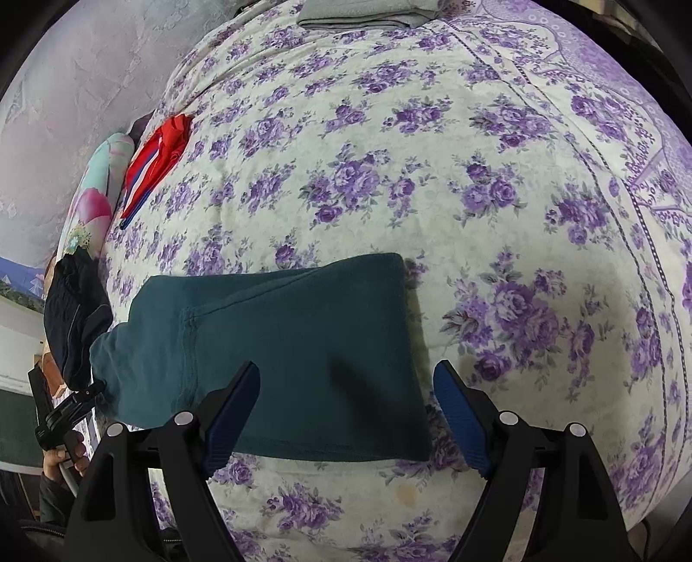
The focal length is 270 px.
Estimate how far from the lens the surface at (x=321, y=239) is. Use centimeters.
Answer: approximately 19.7 cm
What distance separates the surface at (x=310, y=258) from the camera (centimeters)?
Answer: approximately 19.7 cm
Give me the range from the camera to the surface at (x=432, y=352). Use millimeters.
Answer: approximately 144 mm
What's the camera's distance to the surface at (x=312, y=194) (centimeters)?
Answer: approximately 21.3 cm
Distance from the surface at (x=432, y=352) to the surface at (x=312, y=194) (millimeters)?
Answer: approximately 157 mm
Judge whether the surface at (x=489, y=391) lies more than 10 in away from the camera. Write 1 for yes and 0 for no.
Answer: 0
